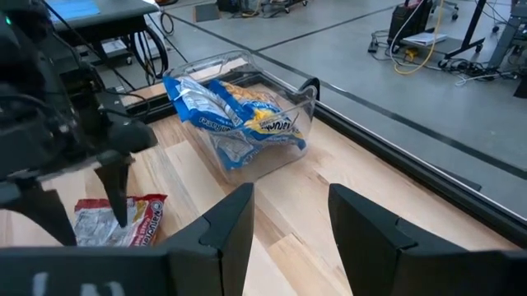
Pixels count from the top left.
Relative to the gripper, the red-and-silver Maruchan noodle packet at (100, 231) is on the left.
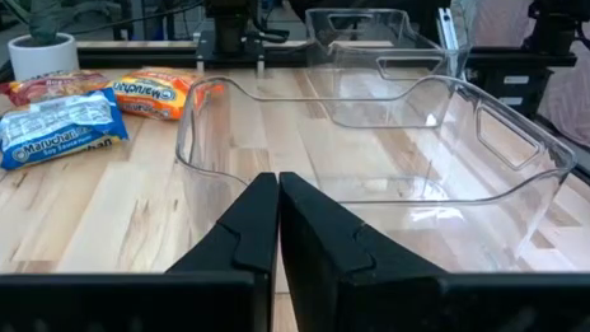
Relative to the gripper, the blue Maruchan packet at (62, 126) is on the left.
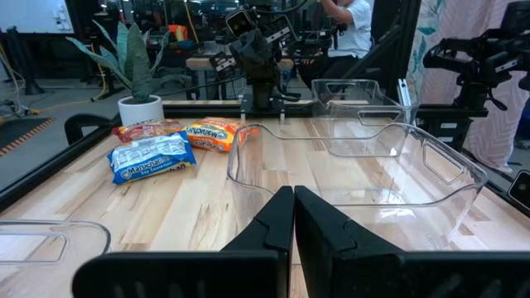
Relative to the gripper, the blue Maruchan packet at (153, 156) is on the left.
